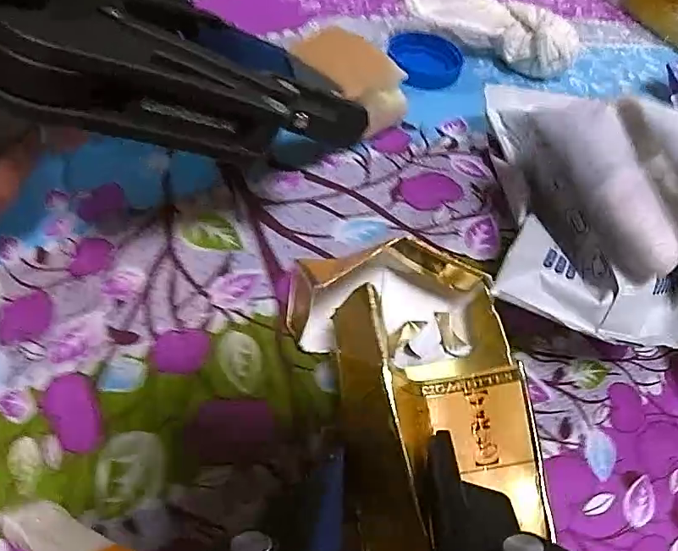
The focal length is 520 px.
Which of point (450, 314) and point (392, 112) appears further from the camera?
point (392, 112)

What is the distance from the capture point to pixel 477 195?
0.219 m

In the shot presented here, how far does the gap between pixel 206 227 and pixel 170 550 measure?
0.119m

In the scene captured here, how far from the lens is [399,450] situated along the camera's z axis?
0.362 ft

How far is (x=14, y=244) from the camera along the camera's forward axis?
188 mm

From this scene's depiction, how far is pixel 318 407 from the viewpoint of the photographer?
15.9 centimetres

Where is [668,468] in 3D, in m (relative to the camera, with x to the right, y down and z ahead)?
(0.118, 0.069, 0.151)

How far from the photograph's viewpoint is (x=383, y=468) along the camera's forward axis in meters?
0.112

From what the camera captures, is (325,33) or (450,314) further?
(325,33)

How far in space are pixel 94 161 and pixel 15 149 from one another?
0.062 metres

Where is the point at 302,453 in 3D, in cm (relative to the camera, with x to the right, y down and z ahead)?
(-1.2, 5.3, 15.0)

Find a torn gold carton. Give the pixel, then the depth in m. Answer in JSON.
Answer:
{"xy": [430, 381], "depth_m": 0.131}

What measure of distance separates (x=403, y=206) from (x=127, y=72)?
0.124 metres

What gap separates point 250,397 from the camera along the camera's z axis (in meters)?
0.160

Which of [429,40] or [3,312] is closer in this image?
[3,312]

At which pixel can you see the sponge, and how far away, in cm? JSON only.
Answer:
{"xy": [349, 63], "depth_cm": 21.5}

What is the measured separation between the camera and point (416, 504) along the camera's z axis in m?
0.103

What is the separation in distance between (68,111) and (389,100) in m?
0.139

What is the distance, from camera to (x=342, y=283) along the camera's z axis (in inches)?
5.81
